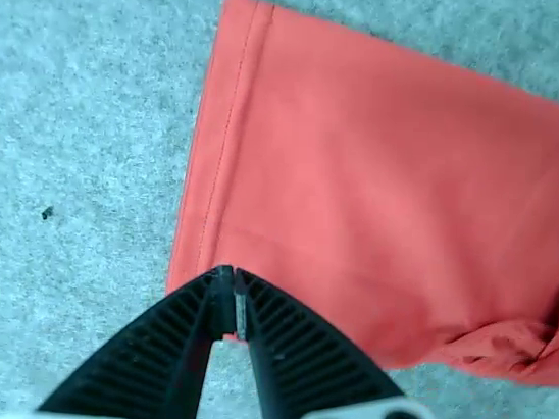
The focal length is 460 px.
How far apart are the surface at (118, 172) and the red shirt seen at (387, 220) in real space, point to point?
1) 92 centimetres
2) 24 centimetres
3) 47 centimetres
4) 12 centimetres
4)
Could you estimate how far the red shirt seen at (387, 220) is from the camera?
1) 22 centimetres
2) 41 centimetres
3) 11 centimetres
1)
depth of the surface at (289, 193)
1) 12 centimetres
2) 22 centimetres
3) 6 centimetres
2)
Where along the depth axis is the surface at (60, 142), counting from the camera?
1) 81 centimetres
2) 51 centimetres
3) 32 centimetres
4) 20 centimetres
4)
